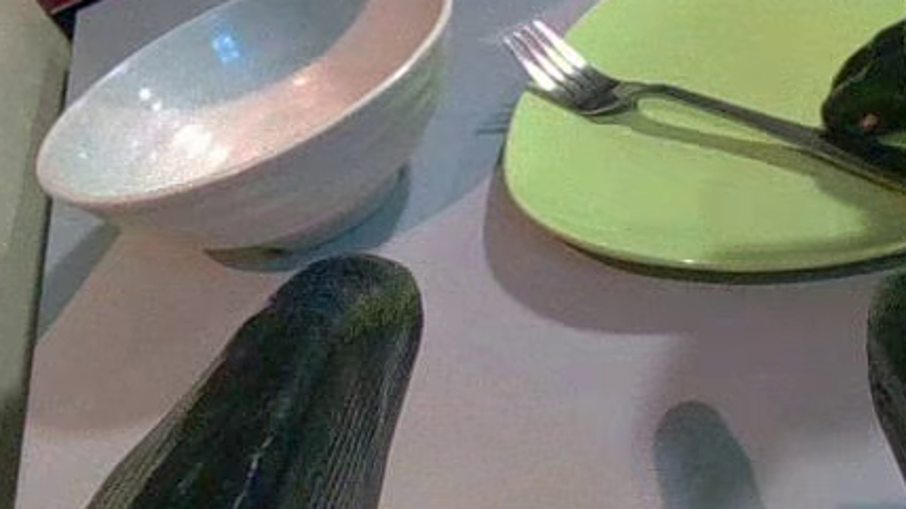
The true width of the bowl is five inches.
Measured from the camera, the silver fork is fourteen inches away.
